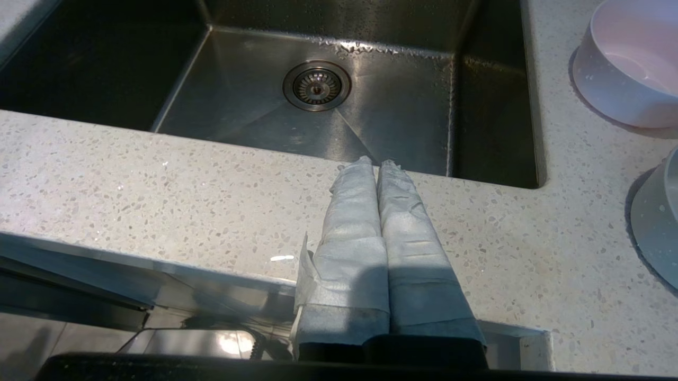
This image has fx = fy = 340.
please estimate depth for the point at [183, 212] Roughly 23.9 cm from the viewpoint.
What's the distance from my viewpoint to the point at [233, 28]? The depth is 66.8 cm.
Depth to the point at [573, 211], please. Roughly 23.6 cm.
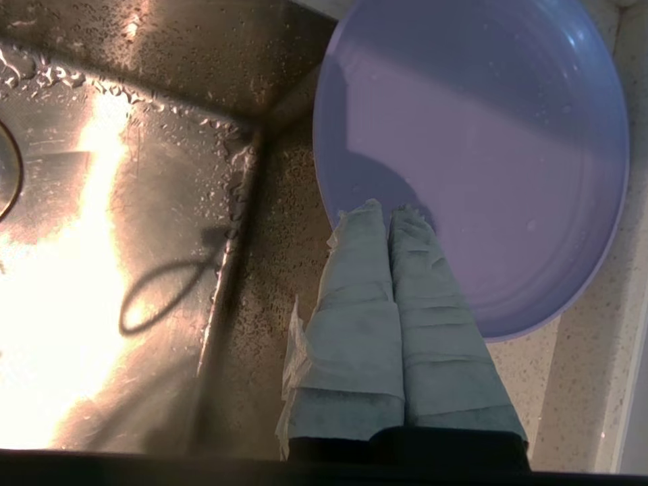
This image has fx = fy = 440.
please estimate depth for the point at [33, 251] Roughly 39.2 cm from the viewpoint.
What's the distance from my viewpoint to the point at [137, 84]? The depth is 41.2 cm.
Depth to the point at [228, 45], please. Roughly 31.3 cm.
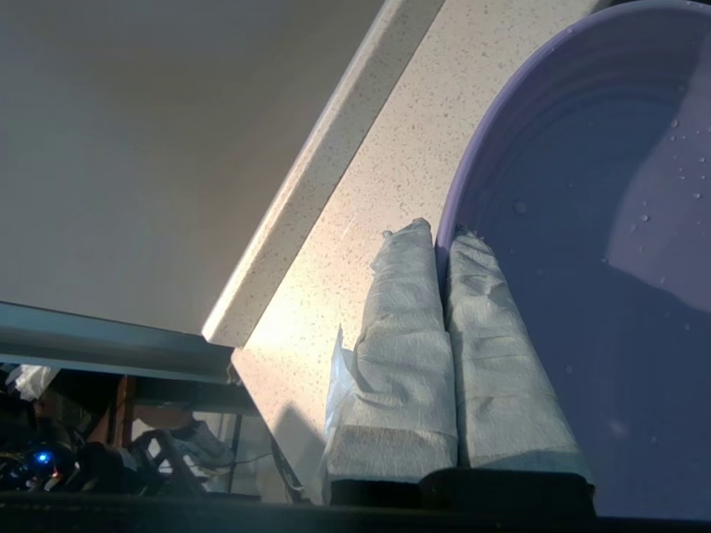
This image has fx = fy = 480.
please estimate depth for the point at [279, 201] Roughly 45.4 cm from the viewpoint.
What's the distance from my viewpoint to the point at [204, 343]? The depth is 49.8 cm.
Depth to the point at [318, 309], please. Roughly 43.6 cm.
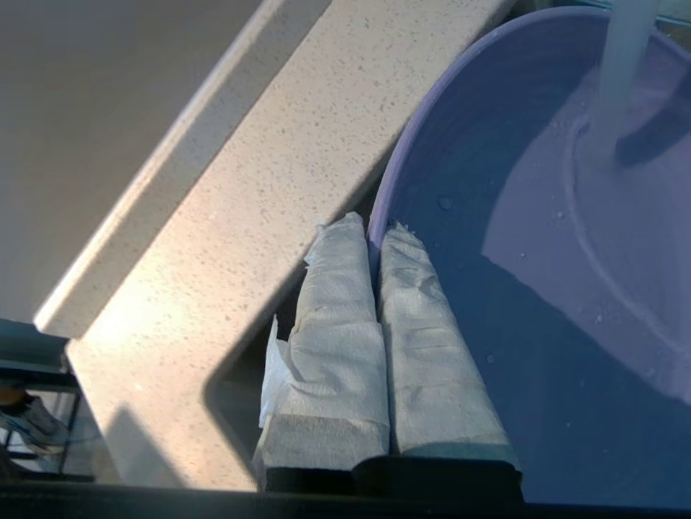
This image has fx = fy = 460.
please estimate depth for the point at [181, 185] Roughly 41.0 cm from the viewpoint.
What's the distance from my viewpoint to the point at [96, 313]? The depth is 42.3 cm.
Depth to the point at [183, 410], please. Roughly 35.5 cm.
